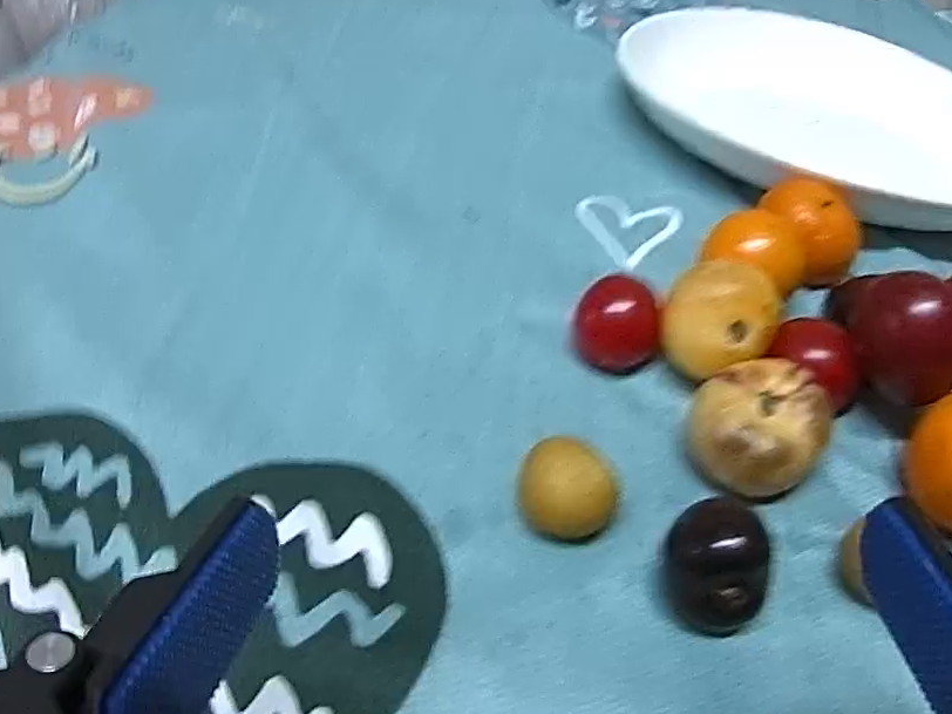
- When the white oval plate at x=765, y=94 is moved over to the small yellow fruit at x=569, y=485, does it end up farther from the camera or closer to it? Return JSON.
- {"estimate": "closer"}
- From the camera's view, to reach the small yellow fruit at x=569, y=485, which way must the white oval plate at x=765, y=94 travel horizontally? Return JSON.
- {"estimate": "left"}
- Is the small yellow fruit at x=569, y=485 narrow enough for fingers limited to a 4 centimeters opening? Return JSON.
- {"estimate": true}
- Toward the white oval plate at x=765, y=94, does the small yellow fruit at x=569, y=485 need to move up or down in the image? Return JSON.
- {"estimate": "up"}
